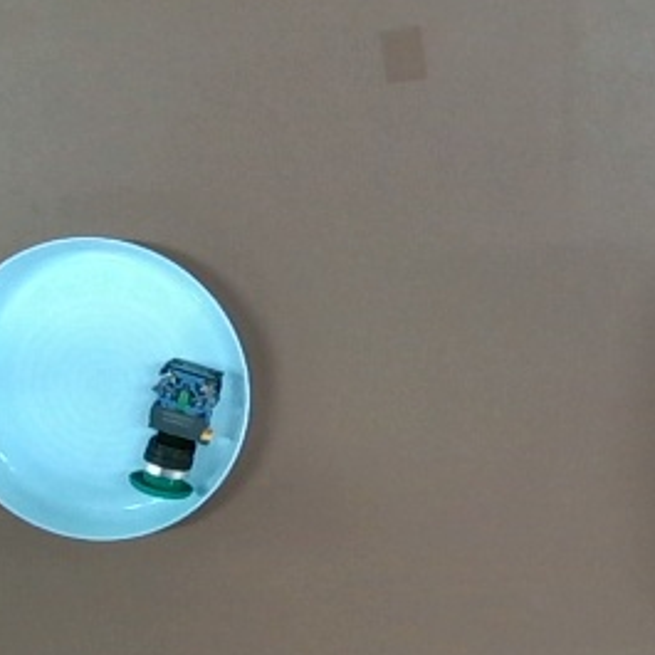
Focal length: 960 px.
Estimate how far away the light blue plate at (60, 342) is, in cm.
57.9
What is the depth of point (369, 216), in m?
0.566
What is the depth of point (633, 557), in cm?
59.8
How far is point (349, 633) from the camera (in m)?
0.609
